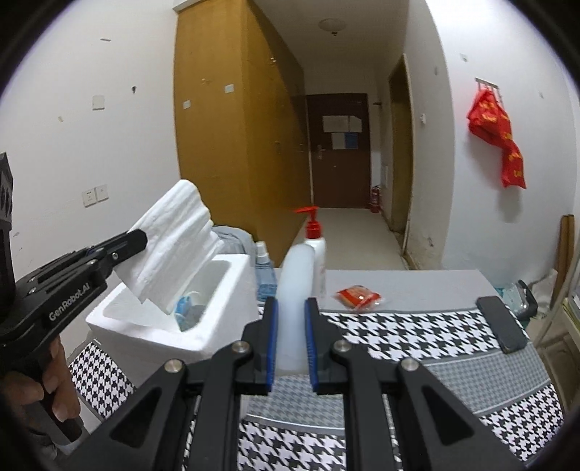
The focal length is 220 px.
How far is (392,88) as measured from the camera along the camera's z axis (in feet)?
6.367

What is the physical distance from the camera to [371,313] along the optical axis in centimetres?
39.5

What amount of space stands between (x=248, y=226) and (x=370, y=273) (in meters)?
1.148

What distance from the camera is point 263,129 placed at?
155.3 cm

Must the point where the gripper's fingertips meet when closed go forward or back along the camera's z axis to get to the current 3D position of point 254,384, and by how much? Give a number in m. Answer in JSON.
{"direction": "back", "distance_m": 0.064}

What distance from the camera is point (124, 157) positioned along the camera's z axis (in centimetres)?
95.4

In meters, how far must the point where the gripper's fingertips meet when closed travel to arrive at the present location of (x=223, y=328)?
0.100

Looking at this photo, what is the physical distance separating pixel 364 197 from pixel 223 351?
392.7cm

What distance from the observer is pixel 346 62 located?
2.604 meters

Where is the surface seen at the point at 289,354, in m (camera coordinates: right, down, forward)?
(0.000, 0.054, 0.102)

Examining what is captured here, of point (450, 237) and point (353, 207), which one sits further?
point (353, 207)

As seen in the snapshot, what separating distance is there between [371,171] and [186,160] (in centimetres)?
300.9

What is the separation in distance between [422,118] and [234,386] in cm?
193.2

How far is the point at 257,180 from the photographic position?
152.0cm

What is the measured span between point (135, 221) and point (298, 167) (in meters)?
2.165

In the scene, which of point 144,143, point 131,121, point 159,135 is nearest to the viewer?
point 131,121

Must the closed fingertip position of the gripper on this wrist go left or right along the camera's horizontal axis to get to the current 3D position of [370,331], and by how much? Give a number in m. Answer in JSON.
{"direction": "right", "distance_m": 0.141}

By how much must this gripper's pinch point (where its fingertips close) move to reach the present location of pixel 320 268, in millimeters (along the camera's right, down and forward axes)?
(51, 1, 251)

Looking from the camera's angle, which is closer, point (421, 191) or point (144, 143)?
point (144, 143)

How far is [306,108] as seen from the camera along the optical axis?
3230mm

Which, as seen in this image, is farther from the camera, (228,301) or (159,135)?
(159,135)

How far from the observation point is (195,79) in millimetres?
1143

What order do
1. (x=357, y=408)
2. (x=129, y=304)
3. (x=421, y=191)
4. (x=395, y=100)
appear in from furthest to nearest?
(x=395, y=100) → (x=421, y=191) → (x=129, y=304) → (x=357, y=408)

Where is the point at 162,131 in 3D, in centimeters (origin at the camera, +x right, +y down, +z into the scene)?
(-90.2, -81.2, 121.9)

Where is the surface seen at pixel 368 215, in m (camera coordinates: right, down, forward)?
(1.239, -0.494, 3.385)

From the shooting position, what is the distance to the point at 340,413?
0.223 metres

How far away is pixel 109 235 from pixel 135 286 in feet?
3.819
